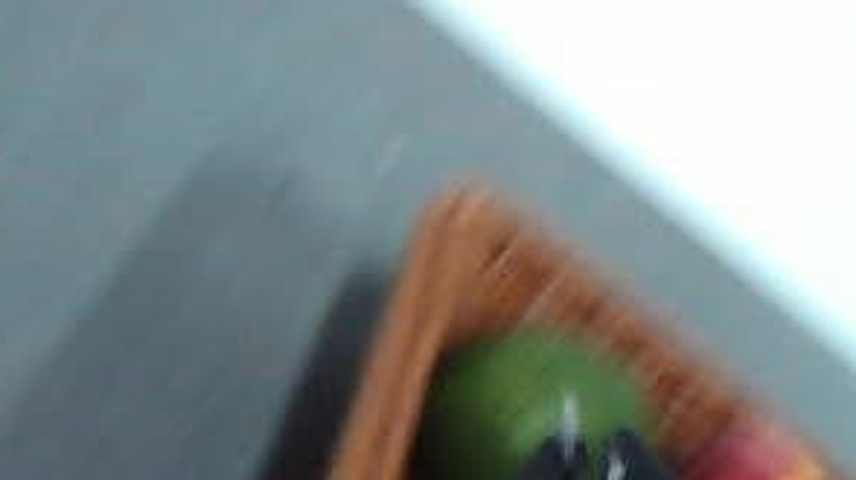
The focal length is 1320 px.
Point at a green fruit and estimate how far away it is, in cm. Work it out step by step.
Position in the image: (502, 391)
Edges: (421, 453), (614, 363)
Apparent span = √((614 - 421)² + (453 - 363)²) = 213 px
Physical span ≈ 5.8 cm
Depth = focal length × physical span / apparent span = 1320 × 5.8 / 213 = 35.9 cm
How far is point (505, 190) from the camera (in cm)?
59.5
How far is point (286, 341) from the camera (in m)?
0.393
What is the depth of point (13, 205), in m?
0.354
